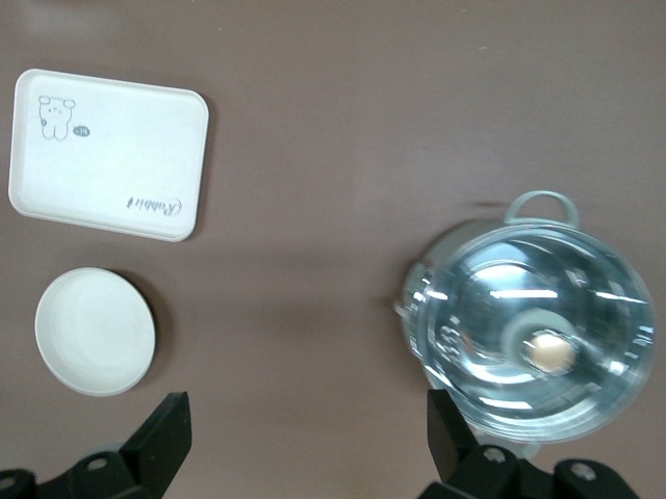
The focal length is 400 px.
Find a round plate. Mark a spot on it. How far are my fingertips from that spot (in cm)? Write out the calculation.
Where the fingertips would meet: pixel (309, 397), depth ≈ 16.4 cm
Round plate: pixel (95, 331), depth ≈ 62.5 cm
Forward = object depth − fingertip depth = 62.5 − 16.4 = 46.1 cm
Right of the fingertips ≈ -36.5 cm
Down from the fingertips ≈ 6.6 cm
Straight-line distance = √(forward² + right² + down²) = √(46.1² + (-36.5)² + 6.6²) = 59.2 cm
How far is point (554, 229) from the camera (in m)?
0.455
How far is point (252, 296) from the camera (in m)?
0.593
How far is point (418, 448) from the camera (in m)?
0.587
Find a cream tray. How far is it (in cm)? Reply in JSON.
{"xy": [104, 156], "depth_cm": 59.0}
